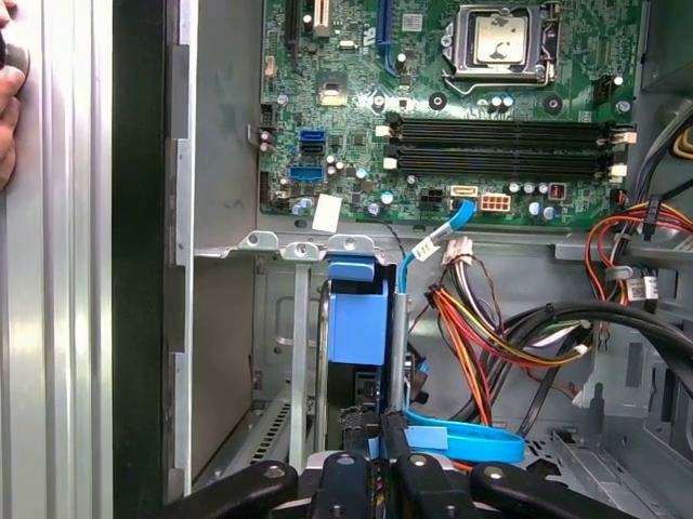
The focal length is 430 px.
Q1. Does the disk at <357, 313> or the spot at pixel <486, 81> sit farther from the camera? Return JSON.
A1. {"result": "spot at pixel <486, 81>"}

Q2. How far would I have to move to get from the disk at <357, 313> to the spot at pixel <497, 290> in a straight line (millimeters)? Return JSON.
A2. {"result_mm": 180}

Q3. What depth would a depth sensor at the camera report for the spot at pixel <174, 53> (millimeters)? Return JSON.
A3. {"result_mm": 149}

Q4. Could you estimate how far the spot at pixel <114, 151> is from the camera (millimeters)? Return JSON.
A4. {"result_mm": 148}

